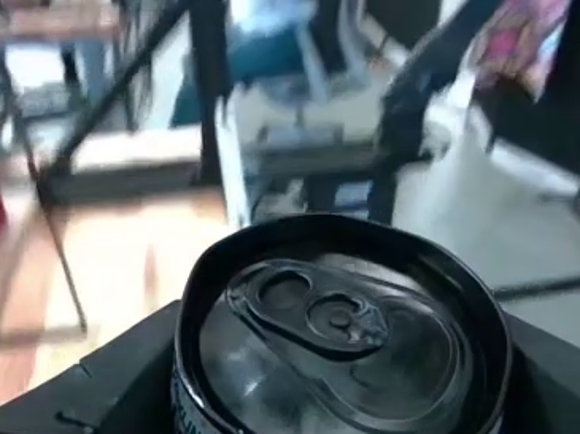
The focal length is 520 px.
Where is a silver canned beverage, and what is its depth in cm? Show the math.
Position in the image: (340, 363)
Opposite edges: (175, 366), (510, 366)
Size in pixels = 510 - 175 = 335 px
True size: about 5.3 cm
Depth = focal length * true size / size in pixels = 520 * 5.3 / 335 = 8.2 cm
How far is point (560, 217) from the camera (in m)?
2.100
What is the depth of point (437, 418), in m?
0.074
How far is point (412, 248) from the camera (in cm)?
10.1
